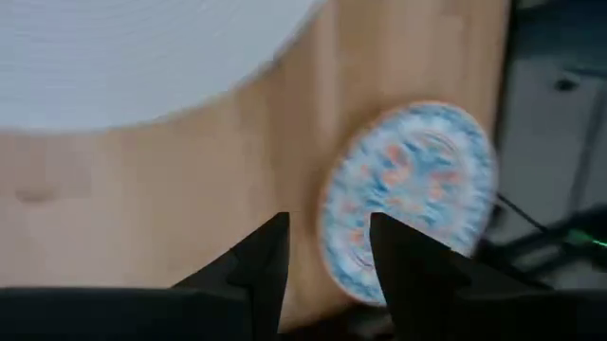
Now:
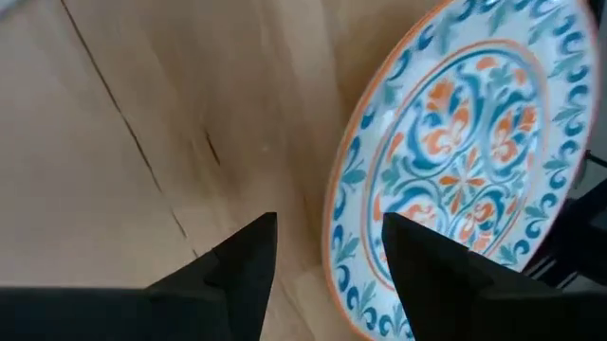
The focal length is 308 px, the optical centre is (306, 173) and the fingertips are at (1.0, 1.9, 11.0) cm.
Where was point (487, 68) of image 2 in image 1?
[422, 143]
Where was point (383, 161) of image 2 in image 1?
[357, 182]
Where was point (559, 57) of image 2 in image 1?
[467, 144]
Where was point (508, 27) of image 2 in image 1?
[434, 124]
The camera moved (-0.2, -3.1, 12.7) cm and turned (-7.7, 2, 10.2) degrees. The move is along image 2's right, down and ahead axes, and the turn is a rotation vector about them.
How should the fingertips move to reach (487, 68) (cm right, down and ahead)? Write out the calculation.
In image 1: (422, 143)
Lens distortion: small
With the camera's turn undone = (422, 143) rotated by (7.7, -2, -10.2) degrees = (402, 82)
Shift in x = 402 - 487 = -85 px
Pixels from centre = 402 - 306 = 96 px
Depth = (focal length * move right - pixels from centre * move ahead) / shift = (308 * (-0.2) - 96 * 12.7) / (-85) = (-61.6 - 1219.2) / (-85) = -1280.8 / (-85) = 15.1 cm
Right of the camera = (x - centre x) * depth / focal length = (487 - 306) * 15.1 / 308 = 8.9 cm
Down from the camera = (y - centre y) * depth / focal length = (68 - 173) * 15.1 / 308 = -5.1 cm
Offset = (right, down, depth) - fingertips = (8.9, -5.1, 15.1) - (1.0, 1.9, 11.0) = (7.9, -7.0, 4.1) cm
Between the fingers? no
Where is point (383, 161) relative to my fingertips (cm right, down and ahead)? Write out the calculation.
In image 1: (357, 182)
Lens distortion: small
With the camera's turn undone = (357, 182) rotated by (7.7, -2, -10.2) degrees = (343, 132)
Shift in x = 343 - 383 = -40 px
Pixels from centre = 343 - 306 = 37 px
Depth = (focal length * move right - pixels from centre * move ahead) / shift = (308 * (-0.2) - 37 * 12.7) / (-40) = (-61.6 - 469.9) / (-40) = -531.5 / (-40) = 13.3 cm
Right of the camera = (x - centre x) * depth / focal length = (383 - 306) * 13.3 / 308 = 3.3 cm
Down from the camera = (y - centre y) * depth / focal length = (161 - 173) * 13.3 / 308 = -0.5 cm
Offset = (right, down, depth) - fingertips = (3.3, -0.5, 13.3) - (1.0, 1.9, 11.0) = (2.3, -2.4, 2.3) cm
Between the fingers? no
